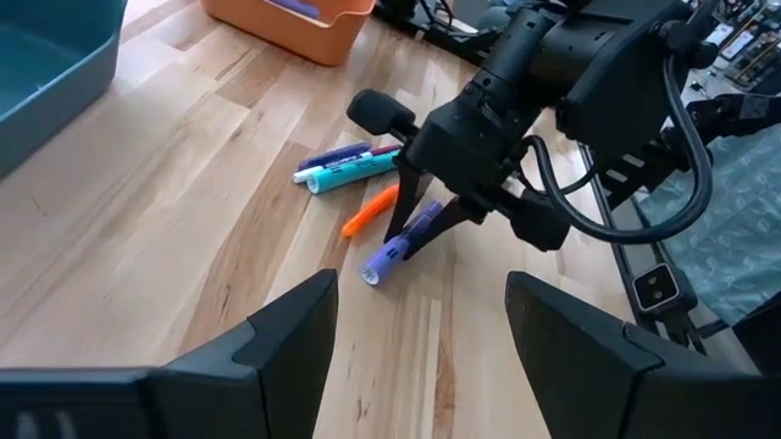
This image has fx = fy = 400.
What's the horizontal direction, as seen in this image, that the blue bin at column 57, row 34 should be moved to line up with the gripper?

Right.

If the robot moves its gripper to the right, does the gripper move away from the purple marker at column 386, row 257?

Yes.

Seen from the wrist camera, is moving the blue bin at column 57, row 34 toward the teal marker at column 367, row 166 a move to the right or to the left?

Right.

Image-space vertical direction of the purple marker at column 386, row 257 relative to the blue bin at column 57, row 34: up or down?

Down.

